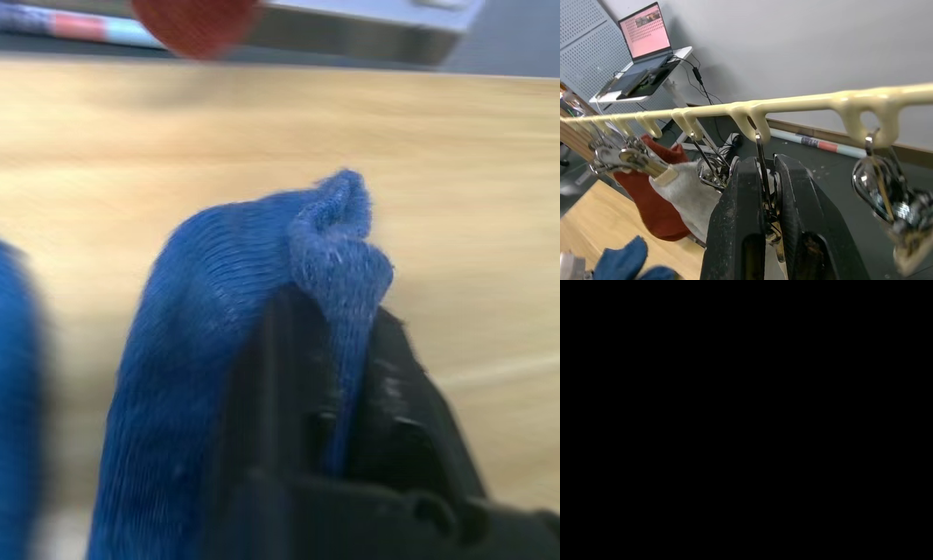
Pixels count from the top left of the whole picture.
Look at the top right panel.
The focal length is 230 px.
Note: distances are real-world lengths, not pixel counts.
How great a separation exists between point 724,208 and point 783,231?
0.070ft

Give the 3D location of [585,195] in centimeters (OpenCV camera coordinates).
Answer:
(-47.5, 16.1, 65.8)

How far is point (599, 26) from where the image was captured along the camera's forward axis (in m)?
1.480

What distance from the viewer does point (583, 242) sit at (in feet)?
1.748

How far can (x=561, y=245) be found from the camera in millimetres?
554

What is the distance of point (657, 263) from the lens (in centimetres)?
41.6

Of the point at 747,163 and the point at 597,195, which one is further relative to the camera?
the point at 597,195

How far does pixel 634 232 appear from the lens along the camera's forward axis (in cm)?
49.4

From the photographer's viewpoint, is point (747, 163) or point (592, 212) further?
point (592, 212)

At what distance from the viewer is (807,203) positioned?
0.067 meters

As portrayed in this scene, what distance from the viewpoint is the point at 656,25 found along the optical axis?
1.260m

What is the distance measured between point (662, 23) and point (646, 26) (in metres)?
0.136

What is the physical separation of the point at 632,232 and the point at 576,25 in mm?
1502

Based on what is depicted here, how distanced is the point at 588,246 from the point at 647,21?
1.196 metres

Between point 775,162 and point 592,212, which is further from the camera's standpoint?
point 592,212

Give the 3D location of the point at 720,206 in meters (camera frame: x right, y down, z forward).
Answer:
(-0.008, 0.020, 0.070)

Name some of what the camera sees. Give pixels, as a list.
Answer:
- thin metal clip (763,174)

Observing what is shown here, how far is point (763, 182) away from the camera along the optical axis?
89 millimetres
